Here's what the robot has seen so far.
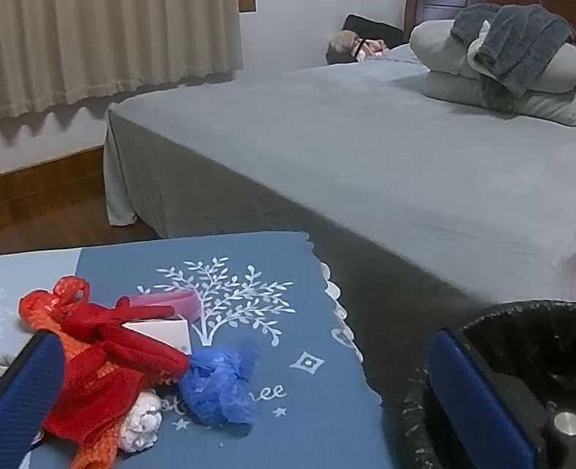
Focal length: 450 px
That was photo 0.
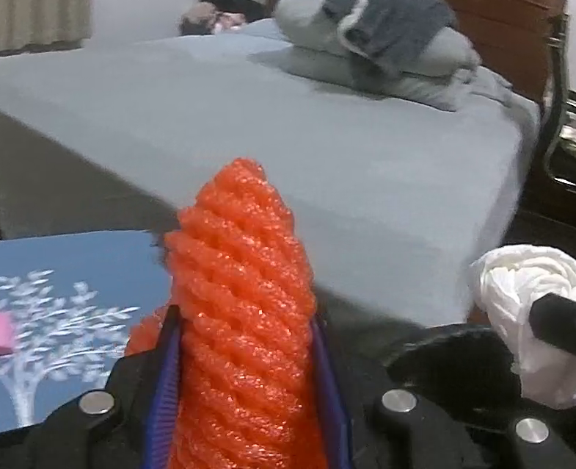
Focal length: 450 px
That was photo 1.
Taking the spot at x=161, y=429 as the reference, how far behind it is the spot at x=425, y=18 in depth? About 127 centimeters.
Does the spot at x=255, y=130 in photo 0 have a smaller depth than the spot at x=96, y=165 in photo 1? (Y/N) N.
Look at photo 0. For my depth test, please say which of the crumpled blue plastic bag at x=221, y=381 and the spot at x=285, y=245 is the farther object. The spot at x=285, y=245.
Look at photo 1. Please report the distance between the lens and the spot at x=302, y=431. About 9 centimeters.
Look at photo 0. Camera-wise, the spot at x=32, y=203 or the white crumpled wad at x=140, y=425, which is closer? The white crumpled wad at x=140, y=425.
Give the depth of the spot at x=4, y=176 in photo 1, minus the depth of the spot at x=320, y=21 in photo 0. -180 centimeters.
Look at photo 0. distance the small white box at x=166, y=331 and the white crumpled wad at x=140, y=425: About 8 centimeters.
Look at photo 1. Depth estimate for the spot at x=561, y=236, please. About 176 centimeters.
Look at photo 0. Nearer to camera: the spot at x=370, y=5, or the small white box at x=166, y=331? The small white box at x=166, y=331.
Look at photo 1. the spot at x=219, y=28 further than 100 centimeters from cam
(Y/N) Y.
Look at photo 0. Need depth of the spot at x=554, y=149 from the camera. About 112 centimeters.
